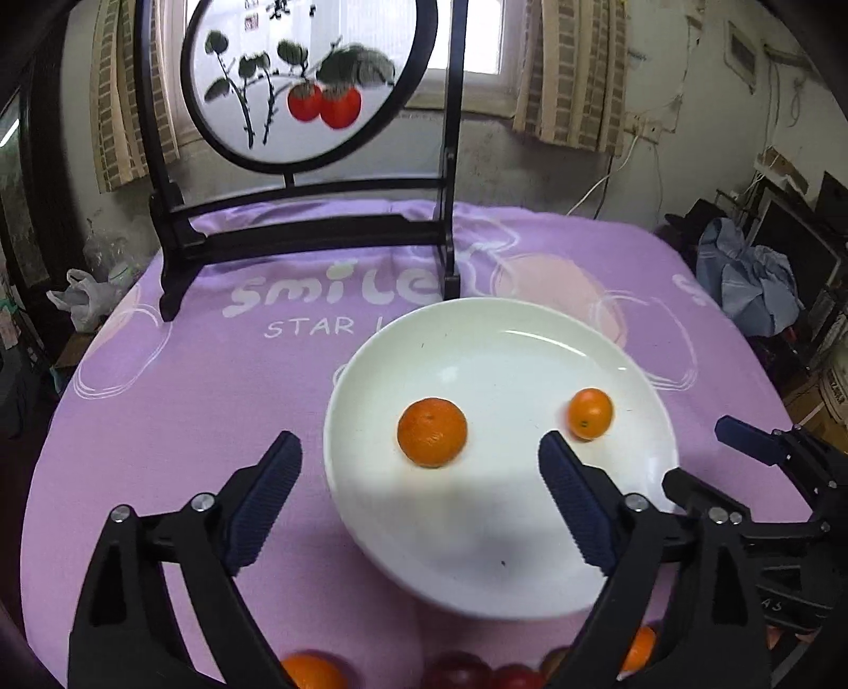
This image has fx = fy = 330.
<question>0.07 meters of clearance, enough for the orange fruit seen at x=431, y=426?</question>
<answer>yes</answer>
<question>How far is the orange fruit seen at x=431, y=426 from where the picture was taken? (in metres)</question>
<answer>about 0.191 meters</answer>
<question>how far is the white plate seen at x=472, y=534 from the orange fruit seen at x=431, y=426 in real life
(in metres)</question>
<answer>about 0.074 meters</answer>
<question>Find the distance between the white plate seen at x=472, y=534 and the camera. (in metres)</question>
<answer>about 0.176 meters</answer>
